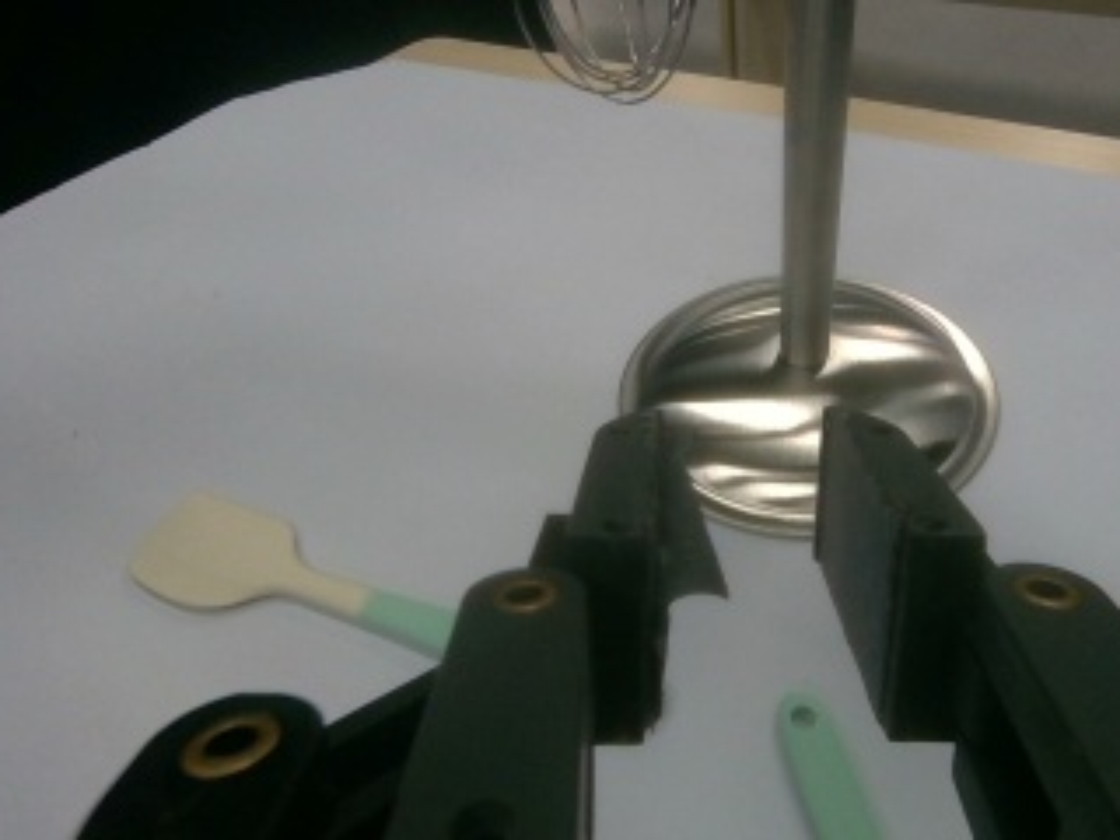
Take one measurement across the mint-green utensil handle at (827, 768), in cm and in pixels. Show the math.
Actual size ≈ 1.5 cm
Edge pixels: (796, 781), (848, 760)
Size in the image = √((848 - 796)² + (781 - 760)²) = 56 px
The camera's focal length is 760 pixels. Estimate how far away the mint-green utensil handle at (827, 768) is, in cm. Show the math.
Distance = focal length · actual size / size in the image = 760 · 1.5 / 56 = 20.4 cm
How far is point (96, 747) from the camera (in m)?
0.231
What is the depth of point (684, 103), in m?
0.532
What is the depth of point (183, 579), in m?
0.270
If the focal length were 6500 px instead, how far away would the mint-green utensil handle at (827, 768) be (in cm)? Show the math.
Distance = focal length · actual size / size in the image = 6500 · 1.5 / 56 = 174.1 cm
